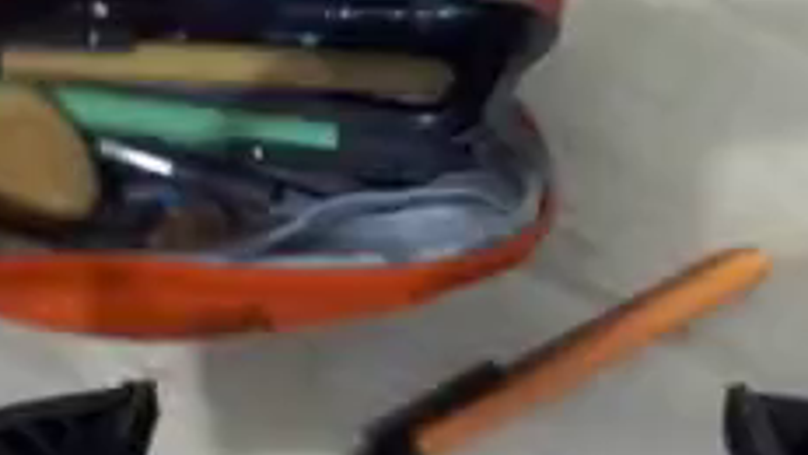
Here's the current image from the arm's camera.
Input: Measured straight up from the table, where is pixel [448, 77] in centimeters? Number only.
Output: 2.9
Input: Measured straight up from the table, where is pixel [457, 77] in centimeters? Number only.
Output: 3.0
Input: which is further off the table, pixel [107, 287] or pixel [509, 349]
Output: pixel [107, 287]
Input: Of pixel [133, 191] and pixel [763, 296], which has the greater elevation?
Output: pixel [133, 191]
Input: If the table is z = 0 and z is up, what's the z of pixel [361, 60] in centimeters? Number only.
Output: 3.0
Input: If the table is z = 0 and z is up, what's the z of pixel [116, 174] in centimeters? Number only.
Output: 3.2
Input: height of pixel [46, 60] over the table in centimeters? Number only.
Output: 4.3
